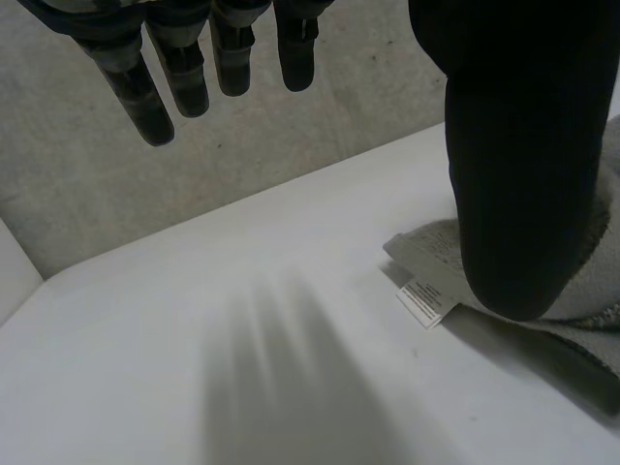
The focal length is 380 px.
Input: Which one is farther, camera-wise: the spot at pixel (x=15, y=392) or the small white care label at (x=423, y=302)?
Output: The spot at pixel (x=15, y=392).
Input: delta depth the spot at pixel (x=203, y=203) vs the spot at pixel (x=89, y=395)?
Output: 35.8 cm.
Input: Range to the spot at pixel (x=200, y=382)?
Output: 28.9 cm.
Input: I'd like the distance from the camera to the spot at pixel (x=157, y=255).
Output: 56.7 cm.
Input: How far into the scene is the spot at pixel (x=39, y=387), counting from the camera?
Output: 35.1 cm.
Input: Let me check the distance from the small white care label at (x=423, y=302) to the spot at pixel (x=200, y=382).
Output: 17.9 cm.
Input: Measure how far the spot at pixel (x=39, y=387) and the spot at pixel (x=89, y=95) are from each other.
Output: 43.3 cm.
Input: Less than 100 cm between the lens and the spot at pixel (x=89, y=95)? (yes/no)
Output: Yes.
